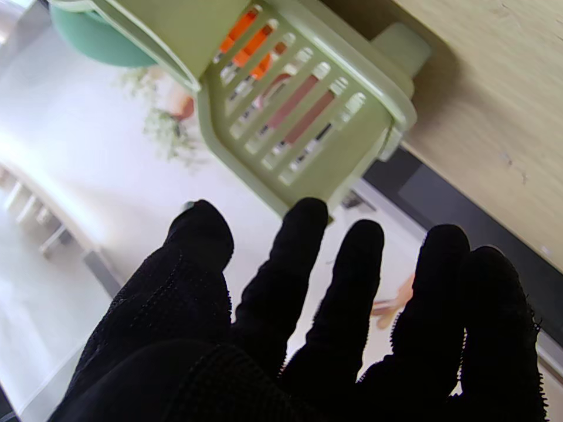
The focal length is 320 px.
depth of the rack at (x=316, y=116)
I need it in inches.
10.8 inches.
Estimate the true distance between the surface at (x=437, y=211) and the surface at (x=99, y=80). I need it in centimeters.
90.1 centimeters.
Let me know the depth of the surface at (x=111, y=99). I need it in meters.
0.879 meters.
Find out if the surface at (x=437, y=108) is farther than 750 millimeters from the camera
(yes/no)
No.
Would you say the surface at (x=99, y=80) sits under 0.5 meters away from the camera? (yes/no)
No.
